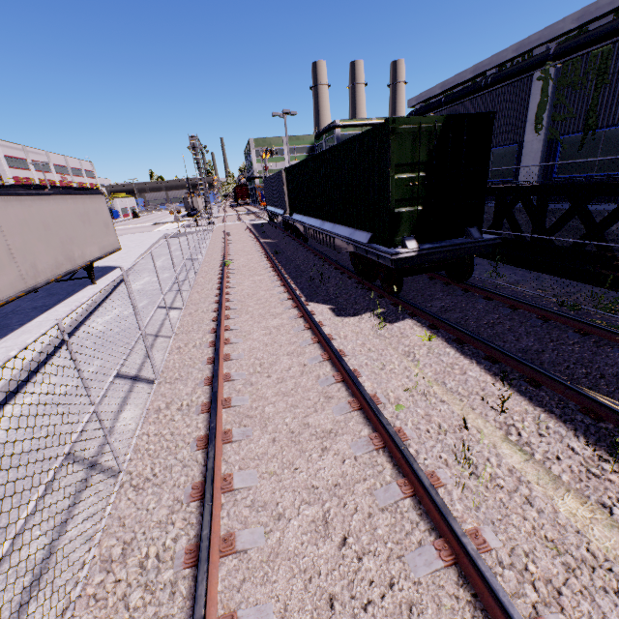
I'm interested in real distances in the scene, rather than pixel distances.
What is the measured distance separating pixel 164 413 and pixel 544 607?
4.69 metres

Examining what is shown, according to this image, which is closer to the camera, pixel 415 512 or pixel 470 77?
pixel 415 512

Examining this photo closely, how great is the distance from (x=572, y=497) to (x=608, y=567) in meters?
0.67

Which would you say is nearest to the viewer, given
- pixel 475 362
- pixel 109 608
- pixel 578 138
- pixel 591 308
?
pixel 109 608

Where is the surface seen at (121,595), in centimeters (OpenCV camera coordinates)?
(-157, 238, 258)

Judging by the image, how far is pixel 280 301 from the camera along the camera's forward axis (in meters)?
8.90

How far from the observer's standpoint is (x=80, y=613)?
253cm

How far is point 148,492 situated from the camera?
3.46 metres

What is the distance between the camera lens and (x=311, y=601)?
239cm

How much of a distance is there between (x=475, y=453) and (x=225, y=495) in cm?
285

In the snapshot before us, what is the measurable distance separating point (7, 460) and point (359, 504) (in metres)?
5.38

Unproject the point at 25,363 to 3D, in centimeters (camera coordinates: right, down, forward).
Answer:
(-618, 117, 673)

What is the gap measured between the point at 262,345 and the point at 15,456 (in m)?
4.18

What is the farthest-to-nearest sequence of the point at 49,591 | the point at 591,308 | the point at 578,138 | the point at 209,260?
the point at 209,260 > the point at 578,138 > the point at 591,308 > the point at 49,591

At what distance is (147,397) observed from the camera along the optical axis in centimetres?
536

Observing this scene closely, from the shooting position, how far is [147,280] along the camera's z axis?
15.0 m

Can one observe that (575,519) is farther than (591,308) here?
No

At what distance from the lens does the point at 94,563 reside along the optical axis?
2.88 metres

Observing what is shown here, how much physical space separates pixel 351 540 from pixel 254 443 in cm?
163

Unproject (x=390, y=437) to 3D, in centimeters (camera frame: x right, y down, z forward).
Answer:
(96, 152, 367)

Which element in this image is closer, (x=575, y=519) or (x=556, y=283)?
(x=575, y=519)

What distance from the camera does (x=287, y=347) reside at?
626cm

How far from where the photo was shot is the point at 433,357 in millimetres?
5523
